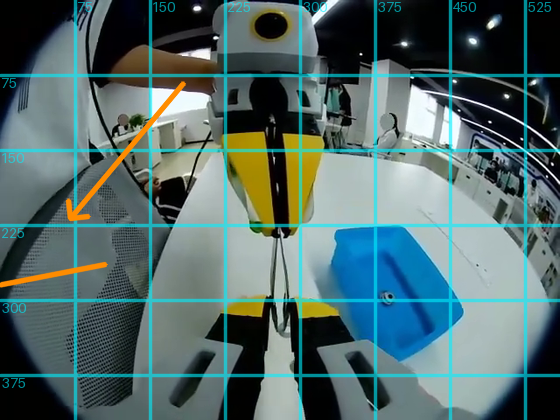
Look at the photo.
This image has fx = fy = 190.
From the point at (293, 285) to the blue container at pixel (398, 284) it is 0.150 m.
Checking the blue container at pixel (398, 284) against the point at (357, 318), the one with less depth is the point at (357, 318).
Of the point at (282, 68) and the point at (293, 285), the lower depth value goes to the point at (282, 68).
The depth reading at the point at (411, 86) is 3.039 m.
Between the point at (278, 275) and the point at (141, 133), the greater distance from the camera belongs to the point at (141, 133).
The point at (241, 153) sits 0.084 m from the camera.
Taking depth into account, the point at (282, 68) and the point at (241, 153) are 0.093 m apart.
